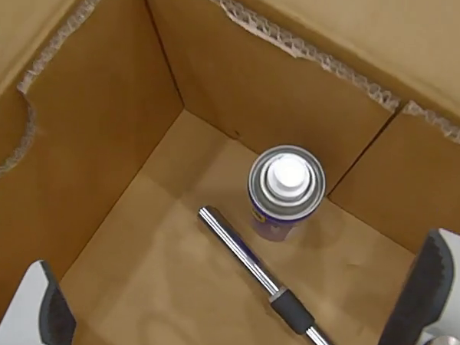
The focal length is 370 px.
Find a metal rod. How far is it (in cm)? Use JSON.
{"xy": [217, 224], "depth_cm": 29.2}
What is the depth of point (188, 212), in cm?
30.7
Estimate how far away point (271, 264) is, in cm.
29.8
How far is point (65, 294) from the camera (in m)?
0.299
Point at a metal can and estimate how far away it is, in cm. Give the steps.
Position in the image: (285, 182)
Opposite edges: (255, 161), (306, 217)
Size in the image = sqrt((306 - 255)^2 + (217 - 161)^2) = 76 px
Actual size ≈ 4.3 cm
Depth = focal length * actual size / size in the image = 370 * 4.3 / 76 = 20.9 cm
